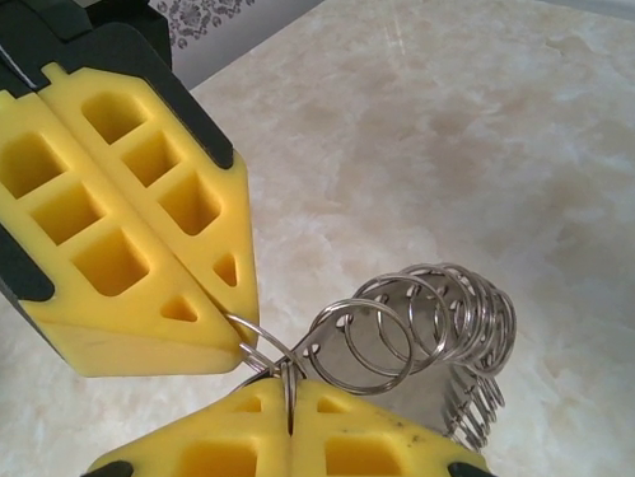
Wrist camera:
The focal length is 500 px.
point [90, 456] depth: 14.5 inches
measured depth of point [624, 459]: 10.7 inches
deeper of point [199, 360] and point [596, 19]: Point [596, 19]
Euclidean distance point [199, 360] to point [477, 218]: 13.3 inches
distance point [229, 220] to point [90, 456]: 13.8 inches
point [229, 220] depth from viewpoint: 4.0 inches
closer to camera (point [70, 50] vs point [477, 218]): Point [70, 50]
